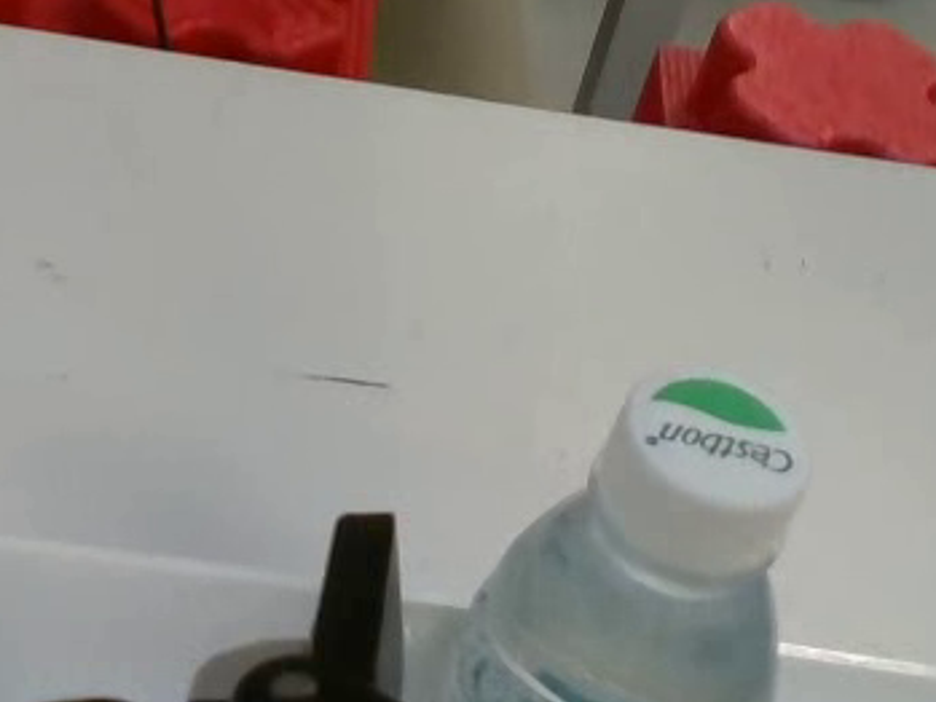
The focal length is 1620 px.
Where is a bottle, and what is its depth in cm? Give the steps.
Position in the image: (618, 639)
Edges: (532, 528), (773, 633)
Size in the image = √((773 − 532)² + (633 − 528)²) = 263 px
True size ≈ 4.5 cm
Distance = focal length × true size / size in the image = 1620 × 4.5 / 263 = 27.7 cm
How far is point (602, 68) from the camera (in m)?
1.296
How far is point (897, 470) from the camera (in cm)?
54.1
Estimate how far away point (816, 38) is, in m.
0.820
